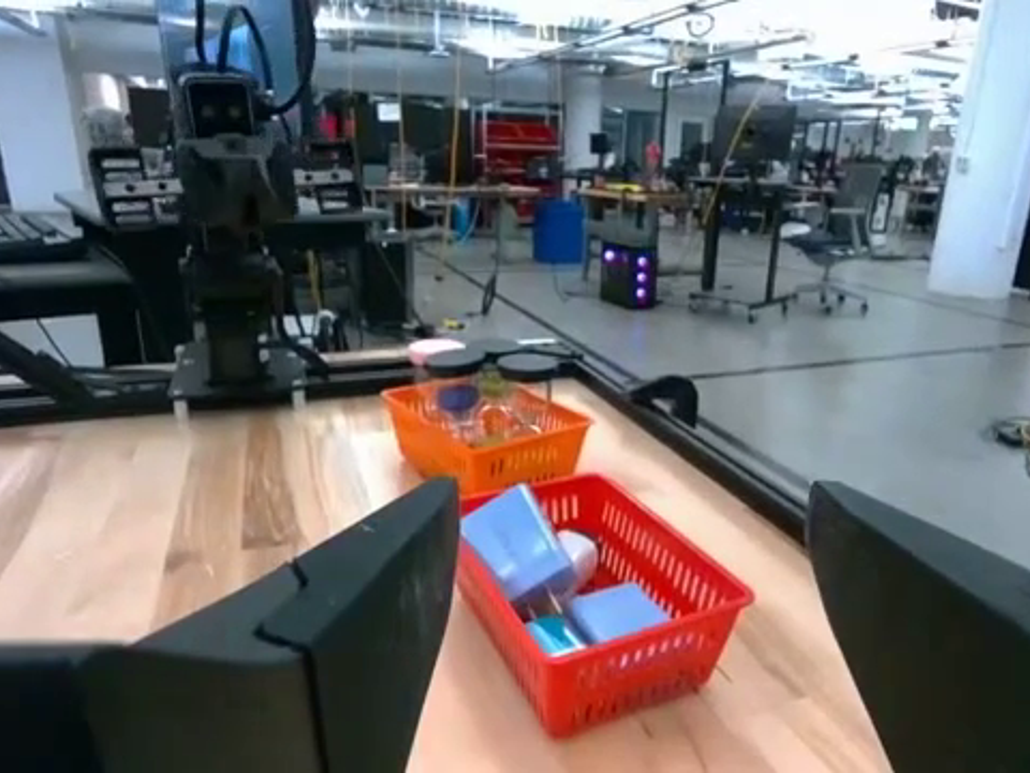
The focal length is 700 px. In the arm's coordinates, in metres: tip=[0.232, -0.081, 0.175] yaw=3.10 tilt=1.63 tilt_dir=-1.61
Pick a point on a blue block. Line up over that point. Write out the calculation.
Blue block: at (614, 613)
Where the gripper would land: below the picture
Gap right in the picture ≈ 0.020 m
Gap up in the picture ≈ 0.209 m
Picture right, in the arm's axes = (cos(yaw), sin(yaw)) = (cos(3.10), sin(3.10)) = (-0.999, 0.042)
Picture up, in the arm's axes = (-sin(yaw), cos(yaw)) = (-0.042, -0.999)
Move = gap right × picture right + gap up × picture up = 0.020 × (-0.999, 0.042) + 0.209 × (-0.042, -0.999) = (-0.029, -0.208) m
Goal = tip + move = (0.232, -0.081) + (-0.029, -0.208) = (0.203, -0.289) m
Length of the move = √((-0.029)² + (-0.208)²) = 0.210 m
Already lined up (within 0.02 m)? 0.210 ≥ 0.02, so no
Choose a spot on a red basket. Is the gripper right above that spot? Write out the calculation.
Red basket: at (591, 686)
Where the gripper would land: below the picture
Gap right in the picture ≈ 0.006 m
Gap up in the picture ≈ 0.150 m
Picture right, in the arm's axes = (cos(yaw), sin(yaw)) = (cos(3.10), sin(3.10)) = (-0.999, 0.042)
Picture up, in the arm's axes = (-sin(yaw), cos(yaw)) = (-0.042, -0.999)
Move = gap right × picture right + gap up × picture up = 0.006 × (-0.999, 0.042) + 0.150 × (-0.042, -0.999) = (-0.012, -0.150) m
Goal = tip + move = (0.232, -0.081) + (-0.012, -0.150) = (0.220, -0.231) m
Length of the move = √((-0.012)² + (-0.150)²) = 0.150 m
Lined up (within 0.02 m)? 0.150 ≥ 0.02, so no
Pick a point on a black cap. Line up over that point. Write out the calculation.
Black cap: at (528, 368)
Where the gripper would land: below the picture
Gap right in the picture ≈ -0.037 m
Gap up in the picture ≈ 0.406 m
Picture right, in the arm's axes = (cos(yaw), sin(yaw)) = (cos(3.10), sin(3.10)) = (-0.999, 0.042)
Picture up, in the arm's axes = (-sin(yaw), cos(yaw)) = (-0.042, -0.999)
Move = gap right × picture right + gap up × picture up = -0.037 × (-0.999, 0.042) + 0.406 × (-0.042, -0.999) = (0.020, -0.407) m
Goal = tip + move = (0.232, -0.081) + (0.020, -0.407) = (0.252, -0.488) m
Length of the move = √(0.020² + (-0.407)²) = 0.407 m
Already lined up (within 0.02 m)? 0.407 ≥ 0.02, so no
